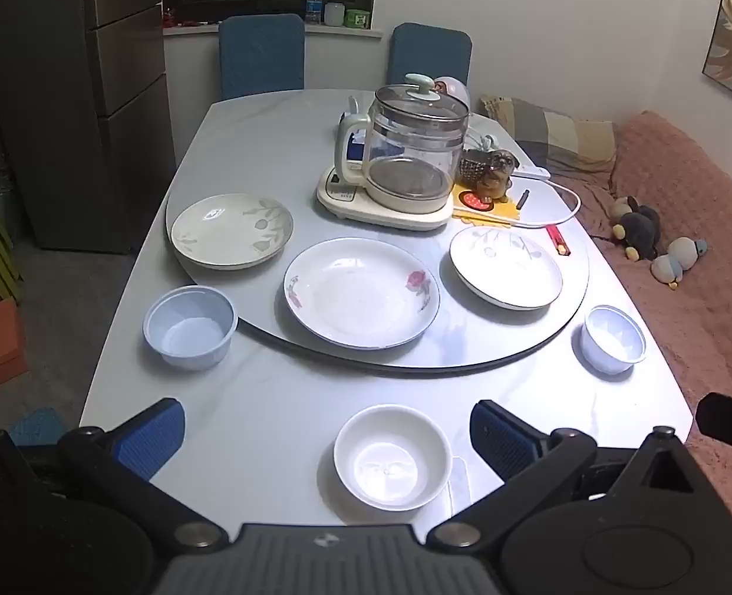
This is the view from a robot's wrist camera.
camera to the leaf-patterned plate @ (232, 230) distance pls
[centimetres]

69.4 centimetres.

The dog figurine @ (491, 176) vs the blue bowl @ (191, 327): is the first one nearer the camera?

No.

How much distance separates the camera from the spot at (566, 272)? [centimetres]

72.3 centimetres.

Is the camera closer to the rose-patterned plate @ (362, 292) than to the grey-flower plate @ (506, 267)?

Yes.

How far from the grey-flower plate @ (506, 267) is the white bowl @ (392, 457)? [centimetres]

38.6 centimetres.

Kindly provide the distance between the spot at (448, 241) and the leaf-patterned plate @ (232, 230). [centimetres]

35.7 centimetres.

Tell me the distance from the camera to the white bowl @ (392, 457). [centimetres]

46.2 centimetres.

